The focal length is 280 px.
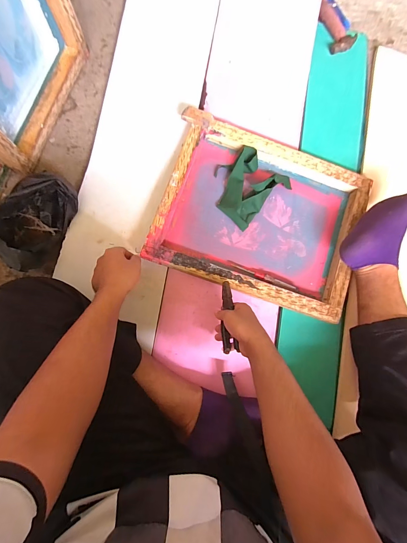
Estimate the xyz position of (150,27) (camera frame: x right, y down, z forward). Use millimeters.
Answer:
(-136, -619, 701)

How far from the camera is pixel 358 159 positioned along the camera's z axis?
731 mm

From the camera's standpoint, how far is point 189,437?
508mm

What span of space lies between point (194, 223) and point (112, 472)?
1.655 feet

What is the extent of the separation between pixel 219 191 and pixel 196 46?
0.390 meters

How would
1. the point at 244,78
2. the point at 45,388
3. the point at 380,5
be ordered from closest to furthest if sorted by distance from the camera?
the point at 45,388 → the point at 244,78 → the point at 380,5

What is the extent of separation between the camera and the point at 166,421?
0.506 meters

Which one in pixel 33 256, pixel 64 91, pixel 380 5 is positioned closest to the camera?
pixel 33 256

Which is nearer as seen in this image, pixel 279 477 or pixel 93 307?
pixel 279 477

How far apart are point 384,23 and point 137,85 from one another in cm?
74.0

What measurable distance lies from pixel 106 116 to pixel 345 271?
2.202 ft

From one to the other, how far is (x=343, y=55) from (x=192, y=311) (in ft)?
2.590

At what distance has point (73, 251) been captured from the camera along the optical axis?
1.977 ft

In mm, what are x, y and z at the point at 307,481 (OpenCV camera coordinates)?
(126, 255, 336)

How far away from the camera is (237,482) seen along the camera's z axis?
1.495 feet

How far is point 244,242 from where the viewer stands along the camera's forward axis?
65.7 cm

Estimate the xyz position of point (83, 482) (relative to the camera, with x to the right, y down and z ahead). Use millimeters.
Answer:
(-178, 312, 398)

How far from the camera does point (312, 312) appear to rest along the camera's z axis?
62.1 cm

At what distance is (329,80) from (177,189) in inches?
21.10

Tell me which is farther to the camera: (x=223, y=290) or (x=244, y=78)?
(x=244, y=78)

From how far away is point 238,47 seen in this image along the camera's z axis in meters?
0.726

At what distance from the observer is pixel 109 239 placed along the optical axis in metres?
0.619
